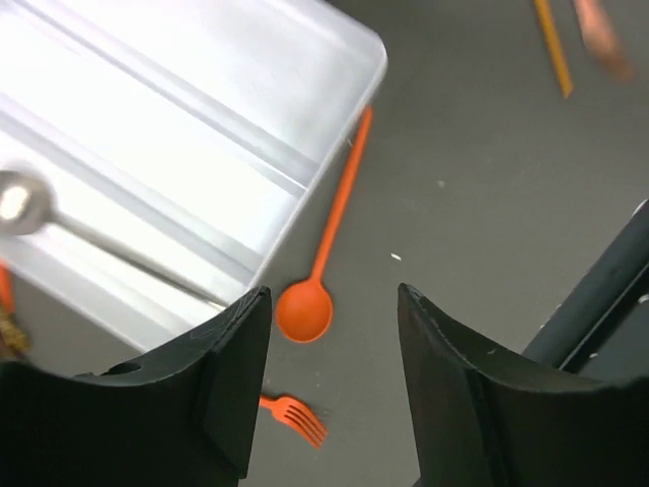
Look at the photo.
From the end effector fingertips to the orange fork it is 21 cm.
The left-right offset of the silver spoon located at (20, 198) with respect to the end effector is 23 cm left.
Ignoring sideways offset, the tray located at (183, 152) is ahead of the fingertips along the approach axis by 16 cm.
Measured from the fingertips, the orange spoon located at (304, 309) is 16 cm away.
